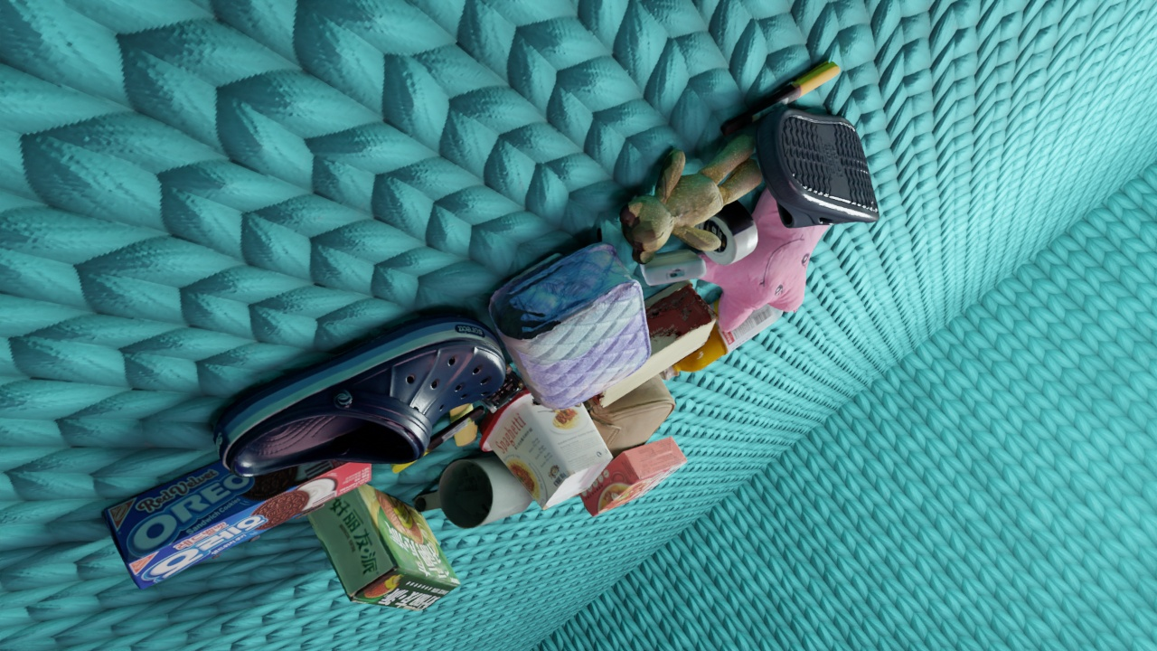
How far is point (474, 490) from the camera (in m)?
1.011
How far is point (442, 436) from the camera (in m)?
0.881
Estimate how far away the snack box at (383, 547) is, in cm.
95.1
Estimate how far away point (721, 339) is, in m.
1.065
